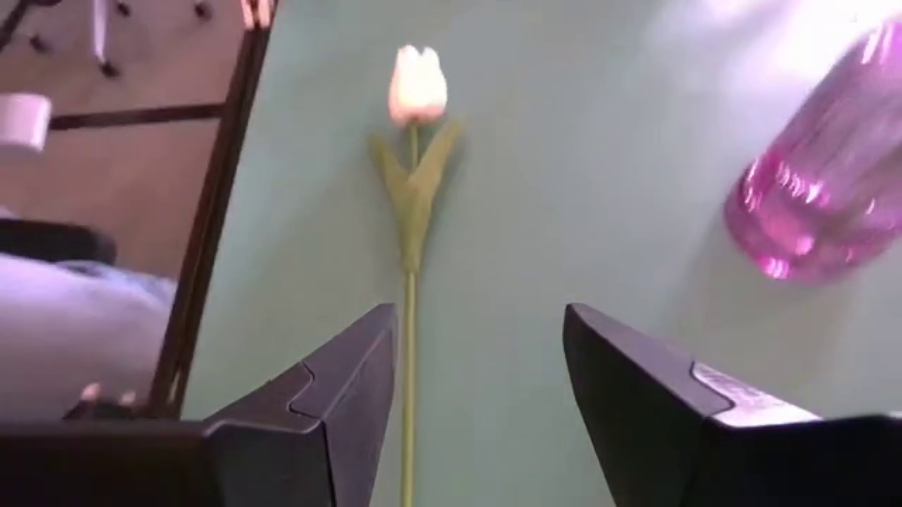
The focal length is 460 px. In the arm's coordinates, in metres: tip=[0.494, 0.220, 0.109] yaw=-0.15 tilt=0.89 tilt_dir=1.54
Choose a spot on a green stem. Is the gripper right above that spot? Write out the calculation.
Green stem: pixel (409, 442)
Where the gripper would land: (507, 411)
Gap right in the image: about -0.044 m
Gap up in the image: about -0.013 m
Image right, in the arm's axes = (cos(yaw), sin(yaw)) = (cos(-0.15), sin(-0.15)) = (0.989, -0.149)
Image up, in the arm's axes = (-sin(yaw), cos(yaw)) = (0.149, 0.989)
Move = gap right * image right + gap up * image up = -0.044 * (0.989, -0.149) + (-0.013) * (0.149, 0.989) = (-0.045, -0.006) m
Goal = tip + move = (0.494, 0.220) + (-0.045, -0.006) = (0.449, 0.214) m
Length of the move = sqrt((-0.045)^2 + (-0.006)^2) = 0.045 m
Lined up (within 0.02 m)? 0.045 >= 0.02, so no
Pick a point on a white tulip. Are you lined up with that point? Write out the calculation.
White tulip: pixel (417, 90)
Where the gripper would land: (507, 411)
Gap right in the image: about -0.038 m
Gap up in the image: about 0.160 m
Image right, in the arm's axes = (cos(yaw), sin(yaw)) = (cos(-0.15), sin(-0.15)) = (0.989, -0.149)
Image up, in the arm's axes = (-sin(yaw), cos(yaw)) = (0.149, 0.989)
Move = gap right * image right + gap up * image up = -0.038 * (0.989, -0.149) + 0.160 * (0.149, 0.989) = (-0.014, 0.164) m
Goal = tip + move = (0.494, 0.220) + (-0.014, 0.164) = (0.480, 0.384) m
Length of the move = sqrt((-0.014)^2 + 0.164^2) = 0.165 m
Lined up (within 0.02 m)? 0.165 >= 0.02, so no
